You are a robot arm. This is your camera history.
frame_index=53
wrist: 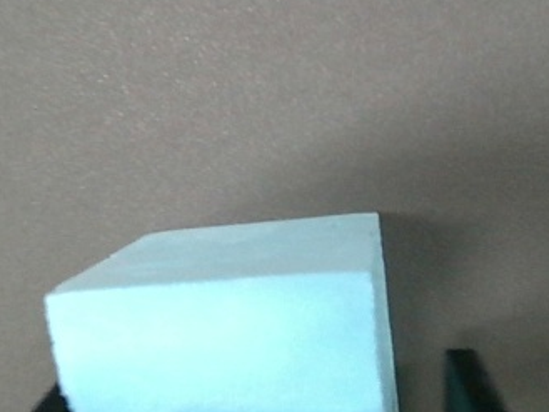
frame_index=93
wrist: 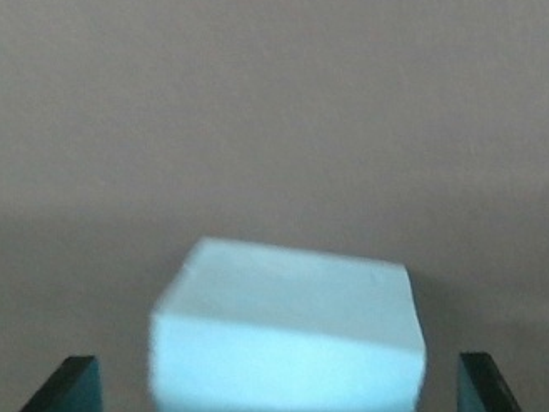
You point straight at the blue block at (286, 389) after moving 0.002 m to the right and 0.011 m up.
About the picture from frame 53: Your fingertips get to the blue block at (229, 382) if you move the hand 0.006 m to the left, 0.025 m up and 0.046 m back.
